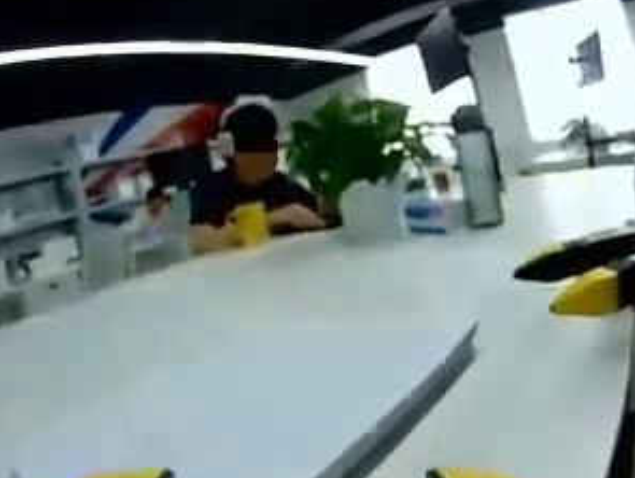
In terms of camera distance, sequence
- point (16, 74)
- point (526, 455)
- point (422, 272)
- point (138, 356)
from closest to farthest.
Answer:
point (526, 455) < point (138, 356) < point (422, 272) < point (16, 74)

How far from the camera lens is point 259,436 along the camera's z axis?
229mm

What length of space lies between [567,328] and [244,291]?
0.524m

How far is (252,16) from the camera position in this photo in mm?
4271

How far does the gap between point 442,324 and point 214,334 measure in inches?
11.20

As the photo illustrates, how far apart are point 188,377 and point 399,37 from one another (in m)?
5.829

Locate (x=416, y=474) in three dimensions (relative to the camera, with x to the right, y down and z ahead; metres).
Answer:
(0.050, 0.113, 0.196)

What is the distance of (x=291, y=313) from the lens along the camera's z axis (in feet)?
1.780

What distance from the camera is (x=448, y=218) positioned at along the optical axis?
2.823ft

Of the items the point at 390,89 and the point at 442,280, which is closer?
the point at 442,280

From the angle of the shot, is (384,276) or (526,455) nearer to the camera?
(526,455)

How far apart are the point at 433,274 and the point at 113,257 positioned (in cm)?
221.7

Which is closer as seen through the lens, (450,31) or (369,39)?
(450,31)

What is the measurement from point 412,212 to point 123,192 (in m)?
5.020

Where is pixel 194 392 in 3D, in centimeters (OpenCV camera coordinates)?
(-8.8, 10.9, 30.4)

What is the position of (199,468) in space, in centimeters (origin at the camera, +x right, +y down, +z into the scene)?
(-6.0, 11.6, 20.5)

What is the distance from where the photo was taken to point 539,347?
298 millimetres

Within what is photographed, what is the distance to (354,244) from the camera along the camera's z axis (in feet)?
3.167

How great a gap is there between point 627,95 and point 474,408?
5.202 meters

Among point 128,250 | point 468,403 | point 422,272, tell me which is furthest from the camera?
point 128,250

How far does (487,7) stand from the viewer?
4870 millimetres

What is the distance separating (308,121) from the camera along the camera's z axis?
930mm

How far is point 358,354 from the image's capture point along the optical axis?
0.316 metres
